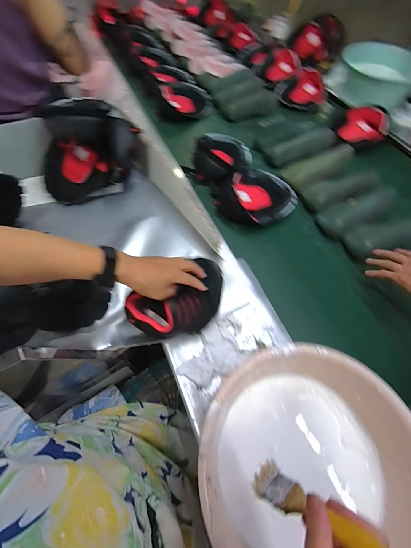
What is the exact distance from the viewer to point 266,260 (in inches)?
29.33

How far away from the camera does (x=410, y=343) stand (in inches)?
22.42

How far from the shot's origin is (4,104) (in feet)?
2.350

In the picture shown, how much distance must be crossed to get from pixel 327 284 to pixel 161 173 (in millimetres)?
538

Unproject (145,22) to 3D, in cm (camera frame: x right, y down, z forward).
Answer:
(-32.9, -137.3, 142.6)

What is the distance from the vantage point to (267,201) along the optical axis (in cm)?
78.9

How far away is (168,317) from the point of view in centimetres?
47.3

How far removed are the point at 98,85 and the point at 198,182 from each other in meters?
0.650

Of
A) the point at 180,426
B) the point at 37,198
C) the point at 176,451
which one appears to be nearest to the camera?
the point at 176,451

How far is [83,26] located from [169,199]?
4.541ft

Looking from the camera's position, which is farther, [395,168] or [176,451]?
[395,168]

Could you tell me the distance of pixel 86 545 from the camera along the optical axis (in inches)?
7.31

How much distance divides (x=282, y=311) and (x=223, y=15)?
178.9 cm

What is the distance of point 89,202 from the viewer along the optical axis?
0.725 meters

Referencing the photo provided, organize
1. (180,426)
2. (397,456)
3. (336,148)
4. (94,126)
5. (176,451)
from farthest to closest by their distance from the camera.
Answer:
1. (336,148)
2. (94,126)
3. (180,426)
4. (176,451)
5. (397,456)

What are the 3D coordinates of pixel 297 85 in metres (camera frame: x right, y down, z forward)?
(0.394, -0.810, 1.126)

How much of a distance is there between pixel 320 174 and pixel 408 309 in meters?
0.453

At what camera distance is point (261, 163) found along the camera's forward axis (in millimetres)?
890

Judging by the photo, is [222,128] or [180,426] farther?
[222,128]

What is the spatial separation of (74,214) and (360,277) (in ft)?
2.522

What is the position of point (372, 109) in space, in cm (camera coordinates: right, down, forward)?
(60.5, -59.7, 94.9)

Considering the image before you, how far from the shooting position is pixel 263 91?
3.342ft
